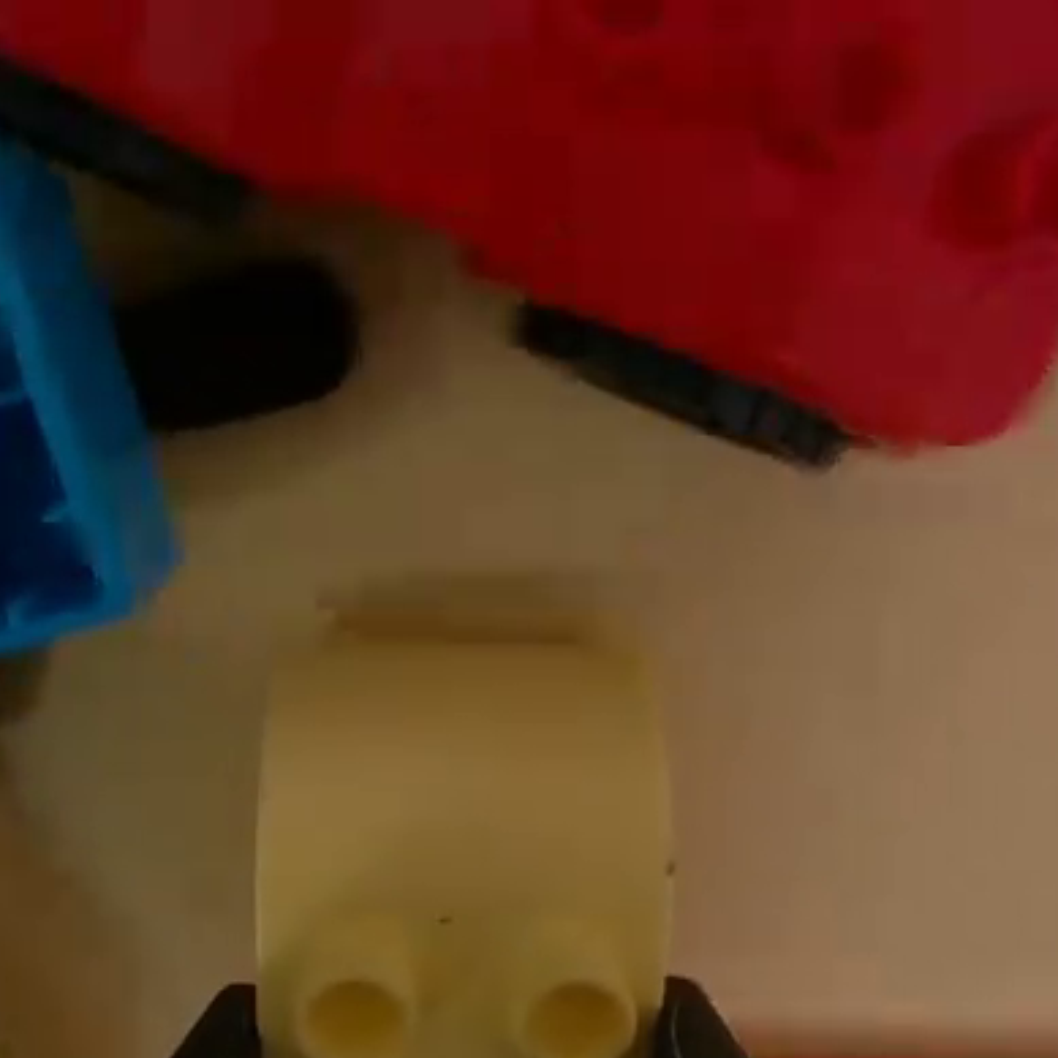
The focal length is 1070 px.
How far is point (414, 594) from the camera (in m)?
0.098
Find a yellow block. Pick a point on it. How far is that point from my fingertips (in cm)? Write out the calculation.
Where the fingertips would meet: at (431, 1048), depth ~ 9.5 cm
Yellow block: at (466, 790), depth ~ 8.0 cm
Forward = object depth - fingertip depth = 8.0 - 9.5 = -1.5 cm
Right of the fingertips ~ 0.3 cm
Down from the fingertips ~ -2.5 cm
Straight-line distance = sqrt(forward**2 + right**2 + down**2) = sqrt((-1.5)**2 + 0.3**2 + (-2.5)**2) = 2.9 cm
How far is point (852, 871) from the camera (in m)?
0.108
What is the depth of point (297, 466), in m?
0.095
